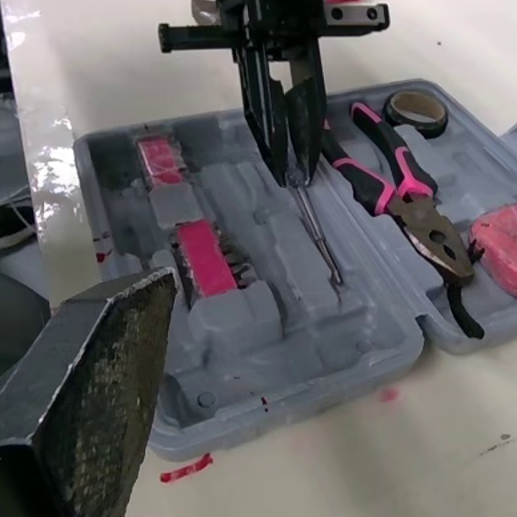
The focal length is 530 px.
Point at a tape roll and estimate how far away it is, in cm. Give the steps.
Position in the image: (419, 111)
Opposite edges: (387, 101), (447, 123)
Apparent span = √((447 − 387)² + (123 − 101)²) = 64 px
Real span ≈ 4.2 cm
Depth = focal length × real span / apparent span = 530 × 4.2 / 64 = 34.8 cm
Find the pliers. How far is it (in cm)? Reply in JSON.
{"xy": [431, 232], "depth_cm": 26.9}
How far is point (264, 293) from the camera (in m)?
0.234
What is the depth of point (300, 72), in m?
0.273
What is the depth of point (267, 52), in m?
0.263
